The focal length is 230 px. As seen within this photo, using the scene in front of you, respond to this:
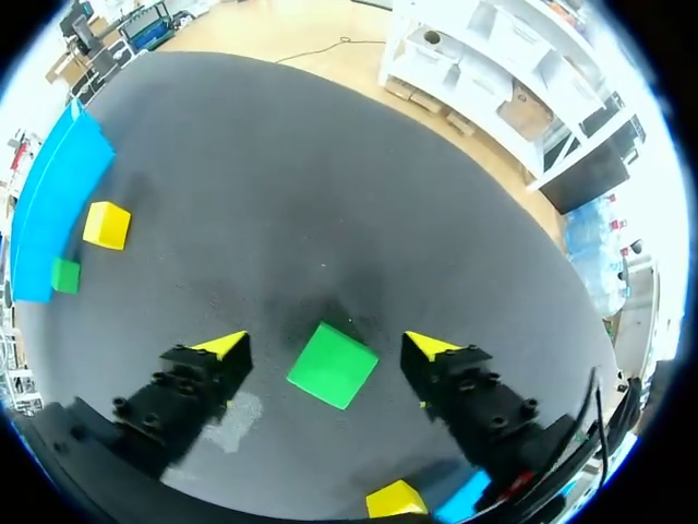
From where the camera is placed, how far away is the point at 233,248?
0.408 feet

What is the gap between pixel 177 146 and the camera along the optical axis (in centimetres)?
14.0

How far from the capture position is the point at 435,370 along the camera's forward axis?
2.89 inches

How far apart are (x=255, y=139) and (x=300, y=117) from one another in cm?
3.6

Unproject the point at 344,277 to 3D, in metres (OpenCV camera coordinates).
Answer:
(0.005, 0.012, 0.122)

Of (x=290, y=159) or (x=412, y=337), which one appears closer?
(x=412, y=337)

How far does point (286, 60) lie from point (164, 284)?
5.466 feet

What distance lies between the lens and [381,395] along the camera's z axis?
0.109 metres

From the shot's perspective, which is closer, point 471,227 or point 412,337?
point 412,337

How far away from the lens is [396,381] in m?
0.111

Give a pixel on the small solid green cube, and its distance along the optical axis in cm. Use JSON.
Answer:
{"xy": [334, 364], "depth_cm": 8.6}

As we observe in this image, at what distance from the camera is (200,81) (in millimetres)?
159

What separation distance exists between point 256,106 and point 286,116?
0.031 meters

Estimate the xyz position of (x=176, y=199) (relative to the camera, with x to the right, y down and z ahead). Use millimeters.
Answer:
(-112, -39, 130)

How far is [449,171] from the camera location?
0.137 meters

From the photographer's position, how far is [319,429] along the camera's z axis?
4.10 inches

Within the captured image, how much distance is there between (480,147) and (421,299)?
1.302m
